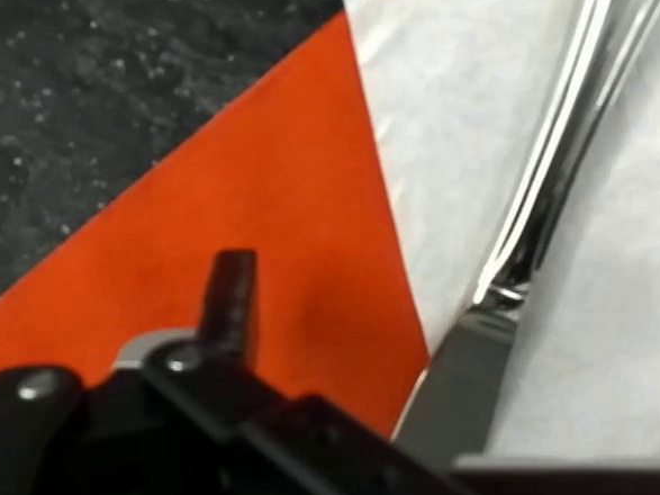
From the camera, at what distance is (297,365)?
0.176 meters

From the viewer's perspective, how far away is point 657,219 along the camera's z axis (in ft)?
0.559

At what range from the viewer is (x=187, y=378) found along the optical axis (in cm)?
11.2

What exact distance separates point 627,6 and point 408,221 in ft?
0.199

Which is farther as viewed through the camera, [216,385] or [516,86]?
[516,86]

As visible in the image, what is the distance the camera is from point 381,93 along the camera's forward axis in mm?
164

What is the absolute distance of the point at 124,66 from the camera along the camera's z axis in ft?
0.532

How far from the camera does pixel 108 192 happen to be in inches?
6.59

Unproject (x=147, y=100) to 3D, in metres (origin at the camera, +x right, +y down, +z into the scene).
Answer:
(-0.037, -0.029, 0.164)

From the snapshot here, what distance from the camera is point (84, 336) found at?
0.174 meters

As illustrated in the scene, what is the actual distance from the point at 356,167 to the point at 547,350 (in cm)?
5.6

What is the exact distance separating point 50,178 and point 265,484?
98mm

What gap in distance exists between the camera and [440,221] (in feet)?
0.557

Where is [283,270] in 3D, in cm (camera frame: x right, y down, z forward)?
(-1.0, 0.5, 17.2)

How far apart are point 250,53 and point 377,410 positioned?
79mm

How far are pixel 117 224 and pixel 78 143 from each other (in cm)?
1.8

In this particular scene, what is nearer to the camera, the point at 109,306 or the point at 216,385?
the point at 216,385

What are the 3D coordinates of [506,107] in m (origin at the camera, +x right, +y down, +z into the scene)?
(0.035, -0.028, 0.164)

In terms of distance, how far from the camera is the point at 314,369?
6.94 inches

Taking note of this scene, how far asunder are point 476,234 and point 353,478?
92 millimetres

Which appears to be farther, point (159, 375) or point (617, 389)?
point (617, 389)
